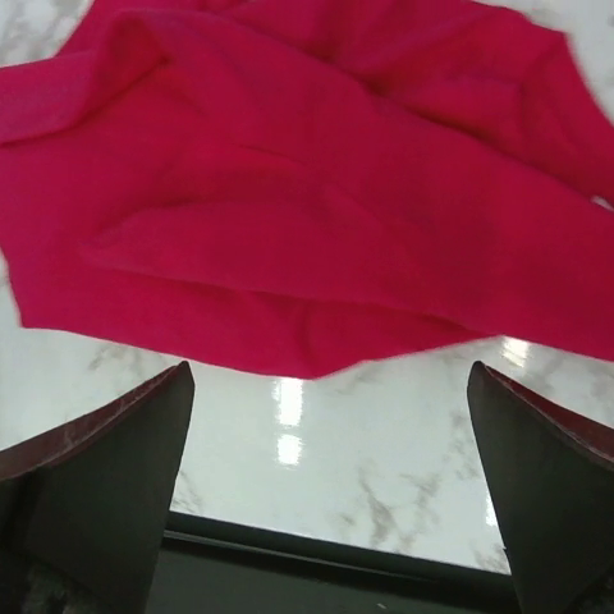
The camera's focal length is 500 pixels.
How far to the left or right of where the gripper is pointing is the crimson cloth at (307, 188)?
The arm's lateral step to align the jaws with the crimson cloth is 0.011 m left.
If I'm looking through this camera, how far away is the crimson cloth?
In camera coordinates, the crimson cloth has a depth of 0.256 m.
